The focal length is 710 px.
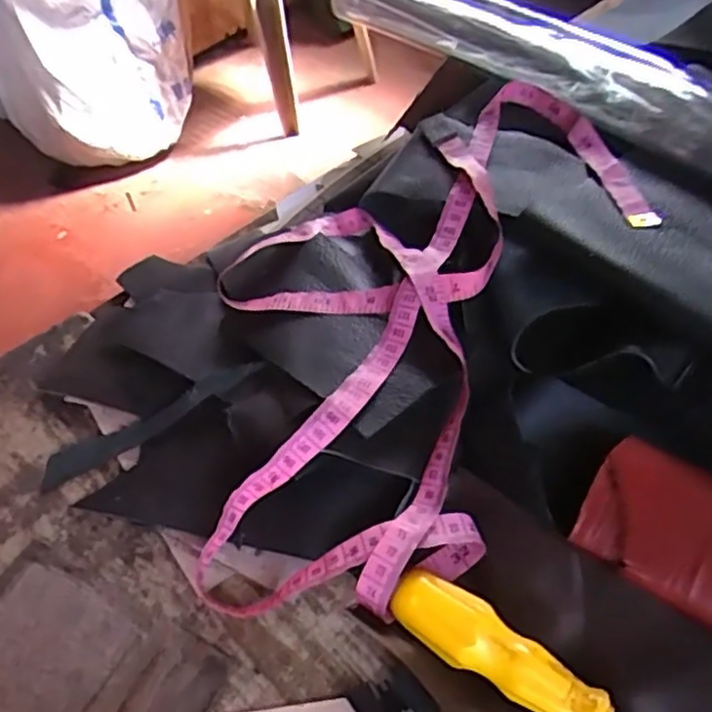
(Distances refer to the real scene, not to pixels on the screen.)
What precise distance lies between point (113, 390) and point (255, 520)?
13.0cm

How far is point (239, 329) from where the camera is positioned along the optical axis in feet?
1.332

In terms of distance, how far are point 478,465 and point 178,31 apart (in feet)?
7.198

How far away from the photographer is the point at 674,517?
30.3cm

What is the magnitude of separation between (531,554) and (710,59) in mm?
379

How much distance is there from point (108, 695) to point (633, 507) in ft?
0.790

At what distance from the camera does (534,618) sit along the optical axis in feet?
1.032

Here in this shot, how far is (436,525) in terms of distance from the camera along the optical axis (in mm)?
325

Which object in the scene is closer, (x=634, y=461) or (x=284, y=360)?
(x=634, y=461)

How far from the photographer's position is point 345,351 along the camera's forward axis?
37.6cm

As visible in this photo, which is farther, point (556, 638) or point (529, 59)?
point (529, 59)

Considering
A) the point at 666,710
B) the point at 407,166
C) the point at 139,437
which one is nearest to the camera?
the point at 666,710

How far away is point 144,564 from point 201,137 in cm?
224.1

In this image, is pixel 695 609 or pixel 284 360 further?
pixel 284 360

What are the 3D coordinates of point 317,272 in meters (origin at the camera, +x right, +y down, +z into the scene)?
(-0.023, -0.050, 0.426)

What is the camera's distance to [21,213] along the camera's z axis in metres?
2.072

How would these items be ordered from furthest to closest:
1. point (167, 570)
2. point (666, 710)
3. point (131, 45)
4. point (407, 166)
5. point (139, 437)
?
point (131, 45) > point (407, 166) > point (139, 437) > point (167, 570) > point (666, 710)

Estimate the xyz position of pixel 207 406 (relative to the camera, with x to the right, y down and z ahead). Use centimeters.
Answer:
(-8.1, 2.7, 38.3)

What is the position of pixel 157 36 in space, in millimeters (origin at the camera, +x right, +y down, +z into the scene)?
(-596, -960, 2127)

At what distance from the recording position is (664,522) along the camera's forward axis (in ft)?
0.993

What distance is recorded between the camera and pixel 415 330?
37.4cm

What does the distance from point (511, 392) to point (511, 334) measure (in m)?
0.030

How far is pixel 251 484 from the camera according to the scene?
333mm
